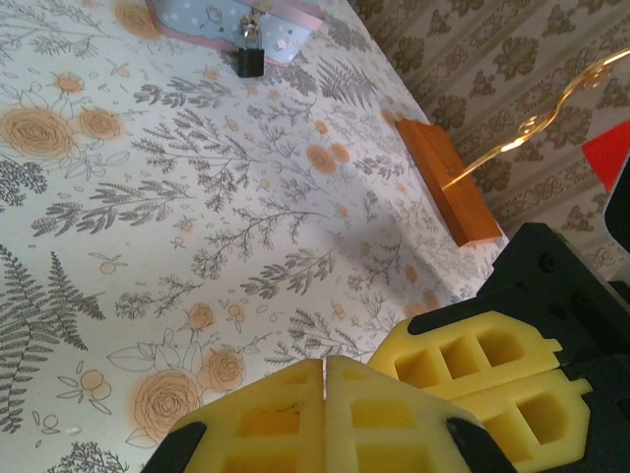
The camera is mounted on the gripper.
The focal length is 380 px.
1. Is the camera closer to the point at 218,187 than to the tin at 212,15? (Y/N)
Y
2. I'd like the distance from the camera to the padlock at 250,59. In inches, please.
approx. 16.0 in
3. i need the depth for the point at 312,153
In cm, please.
approx. 42.5 cm
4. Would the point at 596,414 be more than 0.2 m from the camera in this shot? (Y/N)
N
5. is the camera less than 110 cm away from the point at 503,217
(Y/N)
Y
